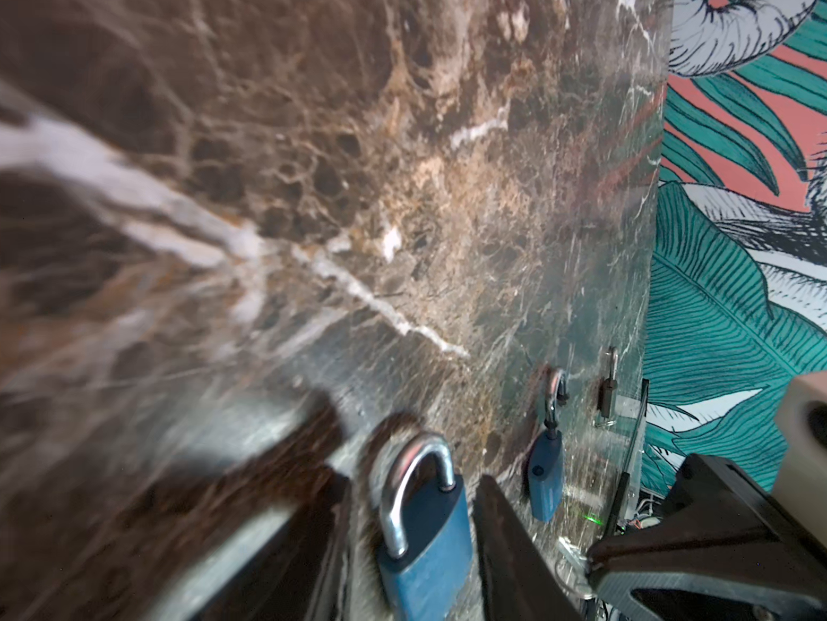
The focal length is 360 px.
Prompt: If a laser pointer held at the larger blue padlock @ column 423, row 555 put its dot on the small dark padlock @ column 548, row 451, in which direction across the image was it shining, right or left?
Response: Right

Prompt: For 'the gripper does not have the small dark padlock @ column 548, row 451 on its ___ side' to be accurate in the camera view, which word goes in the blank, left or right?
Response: Left

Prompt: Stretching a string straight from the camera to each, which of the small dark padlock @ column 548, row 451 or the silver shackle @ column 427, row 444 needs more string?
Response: The small dark padlock

